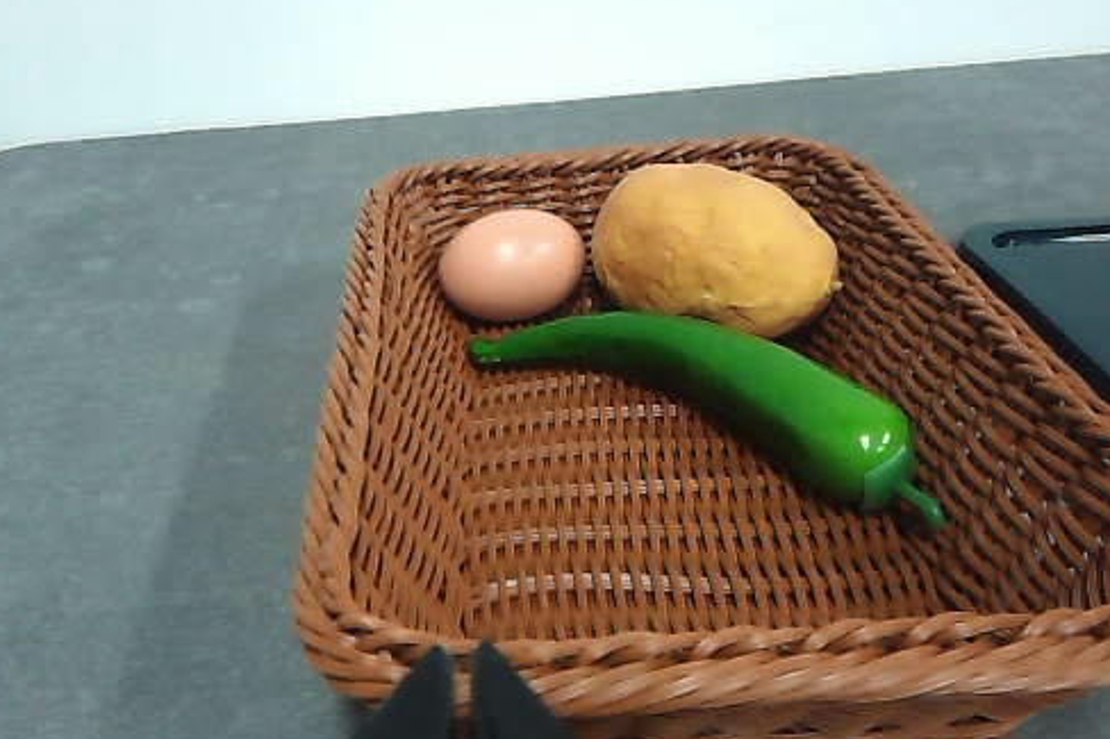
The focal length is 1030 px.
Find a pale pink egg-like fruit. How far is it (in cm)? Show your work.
Pixel: (515, 264)
Opposite edges: (440, 264), (583, 264)
Size in pixels = 583 − 440 = 143 px
Real size ≈ 5.6 cm
Distance = focal length × real size / size in pixels = 1030 × 5.6 / 143 = 40.3 cm
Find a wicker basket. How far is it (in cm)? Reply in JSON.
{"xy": [697, 608], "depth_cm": 27.9}
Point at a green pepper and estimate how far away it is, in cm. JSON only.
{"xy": [842, 437], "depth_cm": 29.2}
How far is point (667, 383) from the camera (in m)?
0.35
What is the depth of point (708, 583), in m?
0.29
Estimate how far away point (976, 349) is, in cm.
29.3
